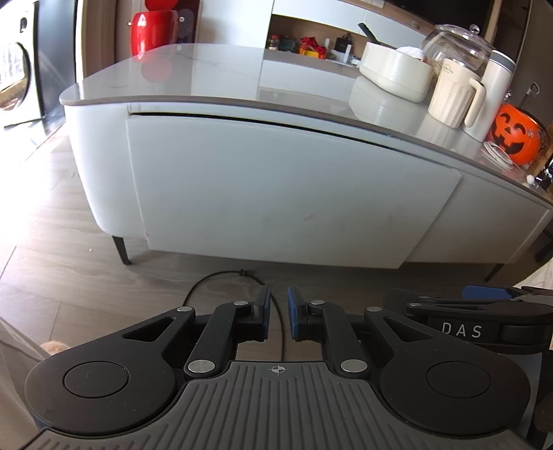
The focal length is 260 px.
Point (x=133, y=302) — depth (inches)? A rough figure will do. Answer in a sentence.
Looking through the camera, point (x=133, y=302) is about 17 inches away.

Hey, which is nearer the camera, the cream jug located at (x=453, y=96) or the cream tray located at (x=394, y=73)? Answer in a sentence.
Out of the cream jug located at (x=453, y=96) and the cream tray located at (x=394, y=73), closest to the camera is the cream jug.

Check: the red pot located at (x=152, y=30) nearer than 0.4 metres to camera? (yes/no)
no

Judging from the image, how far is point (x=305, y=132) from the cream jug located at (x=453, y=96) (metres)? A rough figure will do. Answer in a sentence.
Taking depth into account, point (x=305, y=132) and the cream jug located at (x=453, y=96) are 0.36 metres apart.

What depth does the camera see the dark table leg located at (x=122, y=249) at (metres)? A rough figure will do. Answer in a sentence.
The distance between the lens and the dark table leg located at (x=122, y=249) is 0.43 metres.

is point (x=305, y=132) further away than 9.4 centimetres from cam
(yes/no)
yes

